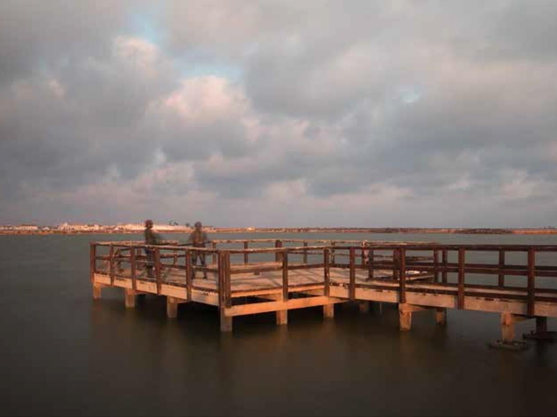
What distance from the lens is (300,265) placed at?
12.8m

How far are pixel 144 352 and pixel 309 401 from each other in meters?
4.74

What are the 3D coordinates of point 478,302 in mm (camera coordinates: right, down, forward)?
(4094, 1930, 10477)

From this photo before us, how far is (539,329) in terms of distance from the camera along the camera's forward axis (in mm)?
11655

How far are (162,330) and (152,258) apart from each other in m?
3.57

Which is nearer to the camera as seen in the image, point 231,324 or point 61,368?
point 61,368

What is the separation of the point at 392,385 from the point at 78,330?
8880 millimetres

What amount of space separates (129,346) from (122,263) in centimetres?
1463

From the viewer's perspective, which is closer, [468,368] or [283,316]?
[468,368]

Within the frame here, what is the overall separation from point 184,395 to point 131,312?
26.6ft

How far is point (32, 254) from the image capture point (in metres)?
56.1

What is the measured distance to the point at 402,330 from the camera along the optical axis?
494 inches

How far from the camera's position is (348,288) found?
12.8 m

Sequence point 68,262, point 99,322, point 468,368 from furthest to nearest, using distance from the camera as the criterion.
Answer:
point 68,262
point 99,322
point 468,368

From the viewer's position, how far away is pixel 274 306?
12.5 m

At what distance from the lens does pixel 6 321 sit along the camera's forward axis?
15.3 meters

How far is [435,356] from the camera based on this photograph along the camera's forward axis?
1049 centimetres

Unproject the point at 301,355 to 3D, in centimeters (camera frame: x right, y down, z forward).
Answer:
(49, 307, 1062)

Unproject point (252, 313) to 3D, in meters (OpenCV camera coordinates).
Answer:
(-0.66, 2.71, 13.06)

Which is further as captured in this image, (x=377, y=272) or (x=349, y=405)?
(x=377, y=272)

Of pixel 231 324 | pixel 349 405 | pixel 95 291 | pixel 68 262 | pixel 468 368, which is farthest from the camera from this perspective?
pixel 68 262

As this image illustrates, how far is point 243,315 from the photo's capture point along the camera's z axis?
13.8 metres

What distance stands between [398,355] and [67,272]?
2743 centimetres
